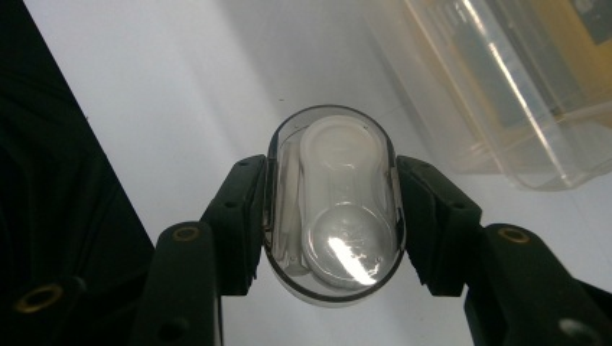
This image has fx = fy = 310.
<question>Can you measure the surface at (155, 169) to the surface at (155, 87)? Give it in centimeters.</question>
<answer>roughly 7.3 centimeters</answer>
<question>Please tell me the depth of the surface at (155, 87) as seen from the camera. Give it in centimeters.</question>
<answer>roughly 27.5 centimeters</answer>
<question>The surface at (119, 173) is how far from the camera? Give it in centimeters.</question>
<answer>roughly 27.0 centimeters</answer>
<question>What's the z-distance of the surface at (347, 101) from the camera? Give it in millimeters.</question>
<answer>roughly 280 millimeters</answer>
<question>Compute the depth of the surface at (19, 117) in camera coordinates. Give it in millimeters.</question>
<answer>roughly 338 millimeters</answer>
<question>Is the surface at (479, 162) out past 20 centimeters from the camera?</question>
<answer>yes</answer>
